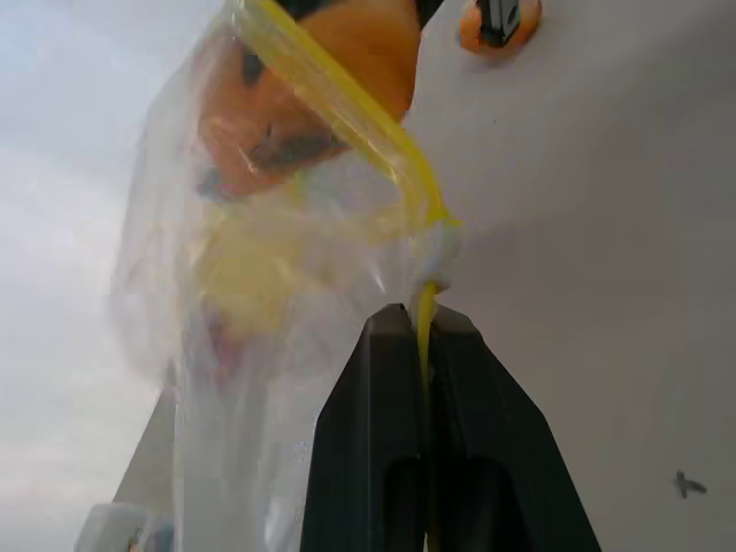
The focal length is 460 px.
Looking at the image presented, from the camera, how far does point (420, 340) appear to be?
7.9 cm

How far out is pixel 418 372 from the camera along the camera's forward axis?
7.0 cm

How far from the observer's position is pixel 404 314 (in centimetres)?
8.4

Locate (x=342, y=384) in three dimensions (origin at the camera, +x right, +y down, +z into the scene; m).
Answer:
(-0.004, 0.017, 0.073)

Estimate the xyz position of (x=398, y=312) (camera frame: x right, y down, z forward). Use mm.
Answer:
(6, 6, 85)

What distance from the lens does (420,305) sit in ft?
0.273

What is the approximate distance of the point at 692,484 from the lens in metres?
0.124

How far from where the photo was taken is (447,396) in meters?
0.067

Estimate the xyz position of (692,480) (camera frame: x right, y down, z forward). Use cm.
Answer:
(9.1, 5.6, 12.5)

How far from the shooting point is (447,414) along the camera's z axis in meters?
0.065

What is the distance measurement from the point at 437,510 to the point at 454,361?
0.022 m

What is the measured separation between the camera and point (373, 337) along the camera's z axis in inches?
3.00

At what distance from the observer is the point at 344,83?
4.72 inches
